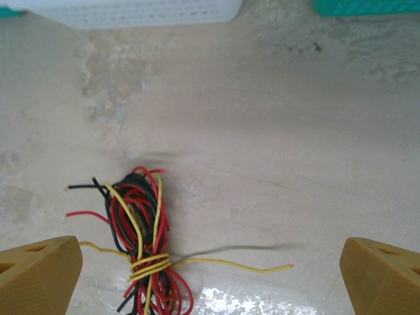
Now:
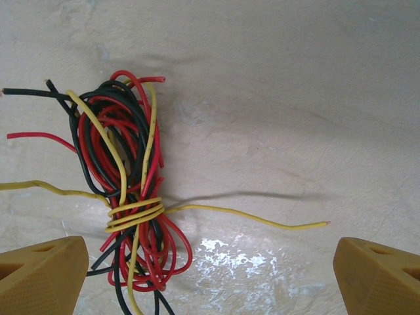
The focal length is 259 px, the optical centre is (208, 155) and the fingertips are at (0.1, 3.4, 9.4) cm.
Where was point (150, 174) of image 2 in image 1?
[159, 235]
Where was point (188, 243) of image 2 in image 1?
[190, 291]
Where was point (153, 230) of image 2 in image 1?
[162, 280]
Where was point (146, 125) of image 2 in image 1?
[155, 200]
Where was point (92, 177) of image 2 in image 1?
[118, 240]
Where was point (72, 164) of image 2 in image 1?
[104, 233]
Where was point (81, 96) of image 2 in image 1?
[113, 185]
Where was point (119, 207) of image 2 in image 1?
[137, 262]
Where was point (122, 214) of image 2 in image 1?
[139, 267]
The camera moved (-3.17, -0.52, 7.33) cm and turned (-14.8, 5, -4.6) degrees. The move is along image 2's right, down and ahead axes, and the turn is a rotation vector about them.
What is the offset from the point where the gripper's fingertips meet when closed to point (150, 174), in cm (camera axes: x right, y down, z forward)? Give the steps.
Same point in image 1: (159, 235)
Lens distortion: small
Without the rotation = (159, 235) rotated by (14.8, -5, 4.6) degrees = (134, 162)
Parallax in x = 134 - 150 = -16 px
Pixels from centre = 134 - 208 = -74 px
Depth = (focal length * move right - pixels from centre * move ahead) / parallax = (259 * (-3.17) - (-74) * 7.33) / (-16) = (-821.03 - (-542.42)) / (-16) = -278.61 / (-16) = 17.4 cm
Right of the camera = (x - centre x) * depth / focal length = (150 - 208) * 17.4 / 259 = -3.9 cm
Down from the camera = (y - centre y) * depth / focal length = (174 - 155) * 17.4 / 259 = 1.3 cm
From the fingertips = (right, down, depth) - fingertips = (-3.9, 1.3, 17.4) - (0.1, 3.4, 9.4) = (-4.0, -2.1, 8.0) cm
Would closing now pinch that exact spot? no
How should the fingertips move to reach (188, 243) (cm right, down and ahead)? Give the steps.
Same point in image 1: (190, 291)
Lens distortion: small
Without the rotation = (190, 291) rotated by (14.8, -5, 4.6) degrees = (162, 213)
Parallax in y = 213 - 243 = -30 px
Pixels from centre = 213 - 155 = 58 px
Depth = (focal length * move down - pixels from centre * move ahead) / parallax = (259 * (-0.52) - 58 * 7.33) / (-30) = (-134.68 - 425.14) / (-30) = -559.82 / (-30) = 18.7 cm
Right of the camera = (x - centre x) * depth / focal length = (188 - 208) * 18.7 / 259 = -1.4 cm
Down from the camera = (y - centre y) * depth / focal length = (243 - 155) * 18.7 / 259 = 6.4 cm
From the fingertips = (right, down, depth) - fingertips = (-1.4, 6.4, 18.7) - (0.1, 3.4, 9.4) = (-1.5, 3.0, 9.3) cm
Would closing now pinch that exact spot? no
